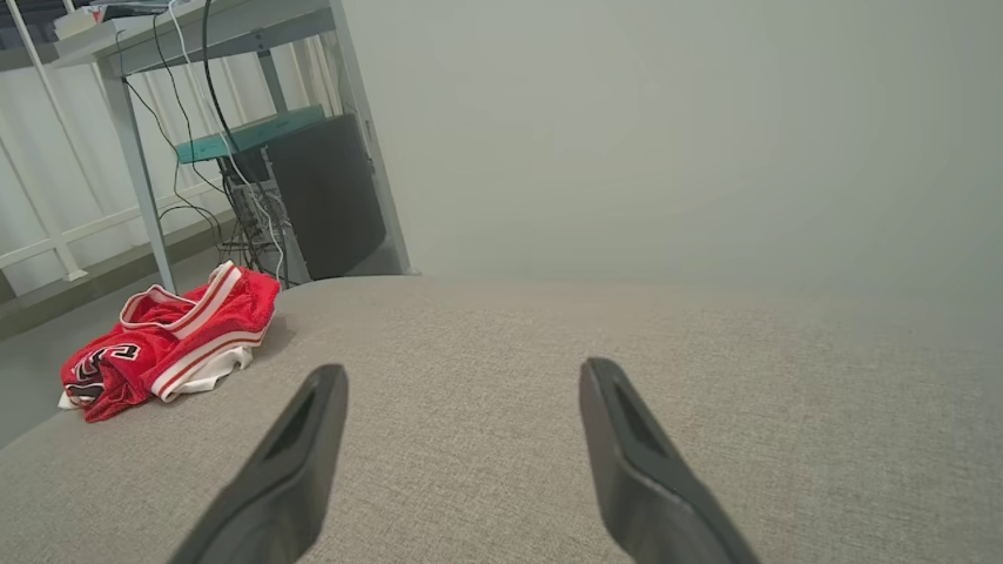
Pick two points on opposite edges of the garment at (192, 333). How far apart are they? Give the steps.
Actual span ≈ 18.6 cm
Edge pixels: (62, 376), (273, 307)
Span in pixels = sqrt((273 - 62)^2 + (376 - 307)^2) = 222 px
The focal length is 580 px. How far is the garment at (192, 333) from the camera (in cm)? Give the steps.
Depth = focal length * actual span / span in pixels = 580 * 18.6 / 222 = 48.6 cm
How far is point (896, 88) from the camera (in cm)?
55.9
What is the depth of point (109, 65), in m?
1.404
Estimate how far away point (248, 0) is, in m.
1.005
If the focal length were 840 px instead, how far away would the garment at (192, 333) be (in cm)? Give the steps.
Depth = focal length * actual span / span in pixels = 840 * 18.6 / 222 = 70.4 cm
